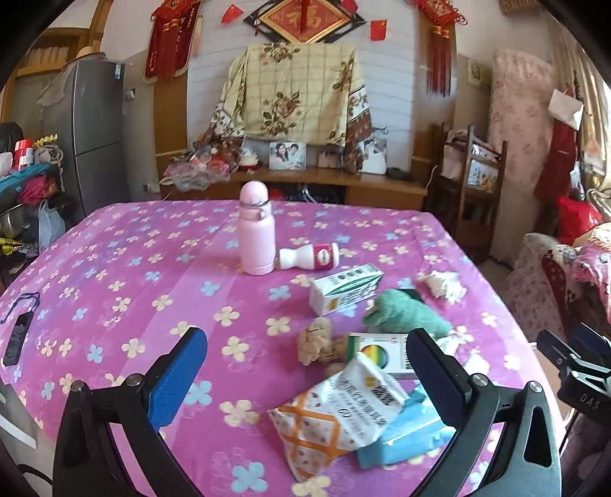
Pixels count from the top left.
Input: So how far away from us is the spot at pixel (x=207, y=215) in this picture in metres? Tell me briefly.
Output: Its depth is about 0.68 meters.
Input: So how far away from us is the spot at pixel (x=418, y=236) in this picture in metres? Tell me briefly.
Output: Its depth is about 0.61 meters.
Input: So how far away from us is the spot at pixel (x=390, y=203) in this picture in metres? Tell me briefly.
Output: Its depth is about 1.43 meters.
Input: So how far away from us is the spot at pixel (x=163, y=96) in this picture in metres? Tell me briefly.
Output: Its depth is about 1.25 meters.
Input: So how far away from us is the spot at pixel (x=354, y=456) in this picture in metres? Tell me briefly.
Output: Its depth is about 0.17 meters.
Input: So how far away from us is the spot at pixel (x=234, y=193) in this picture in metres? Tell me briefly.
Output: Its depth is about 1.37 meters.
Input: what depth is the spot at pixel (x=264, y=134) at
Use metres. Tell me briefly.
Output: 1.42 meters, roughly.
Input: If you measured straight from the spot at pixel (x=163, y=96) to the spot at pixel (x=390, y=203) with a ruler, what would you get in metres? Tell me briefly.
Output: roughly 1.93 meters
